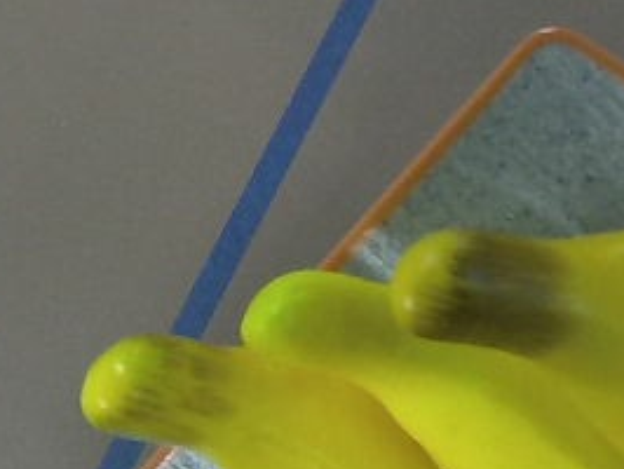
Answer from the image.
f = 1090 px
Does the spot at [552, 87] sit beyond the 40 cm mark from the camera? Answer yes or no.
no
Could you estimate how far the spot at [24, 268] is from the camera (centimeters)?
around 35.3 cm
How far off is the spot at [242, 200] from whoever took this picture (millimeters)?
around 323 mm
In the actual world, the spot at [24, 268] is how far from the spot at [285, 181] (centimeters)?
around 9.3 cm
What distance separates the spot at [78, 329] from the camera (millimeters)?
around 341 mm
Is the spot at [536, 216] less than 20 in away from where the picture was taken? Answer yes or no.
yes
